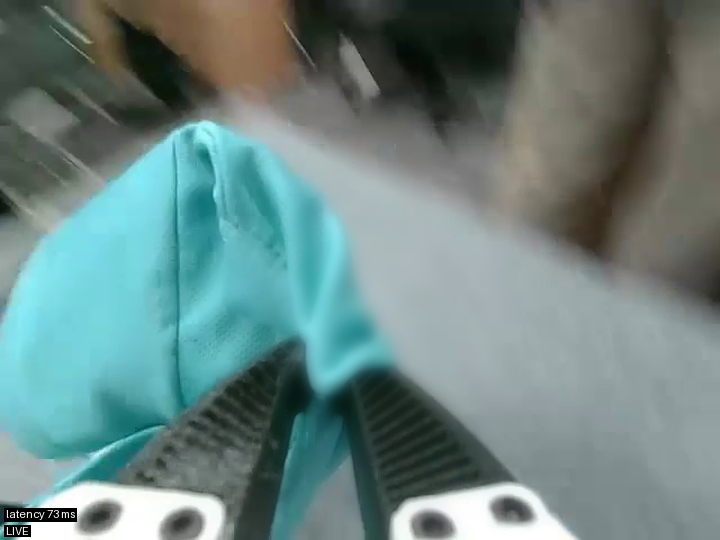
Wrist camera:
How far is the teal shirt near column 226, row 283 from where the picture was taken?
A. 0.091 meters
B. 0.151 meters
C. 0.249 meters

B. 0.151 meters

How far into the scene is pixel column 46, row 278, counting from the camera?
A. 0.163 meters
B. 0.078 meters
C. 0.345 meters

A. 0.163 meters

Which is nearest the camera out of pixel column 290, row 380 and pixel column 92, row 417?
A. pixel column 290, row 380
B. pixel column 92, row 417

A. pixel column 290, row 380

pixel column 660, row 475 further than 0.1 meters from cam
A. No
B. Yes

B. Yes

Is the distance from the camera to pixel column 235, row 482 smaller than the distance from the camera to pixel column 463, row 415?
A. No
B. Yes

B. Yes

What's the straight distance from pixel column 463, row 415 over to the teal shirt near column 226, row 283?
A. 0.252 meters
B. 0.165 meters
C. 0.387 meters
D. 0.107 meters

A. 0.252 meters

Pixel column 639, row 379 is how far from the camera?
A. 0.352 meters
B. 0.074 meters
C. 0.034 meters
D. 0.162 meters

A. 0.352 meters

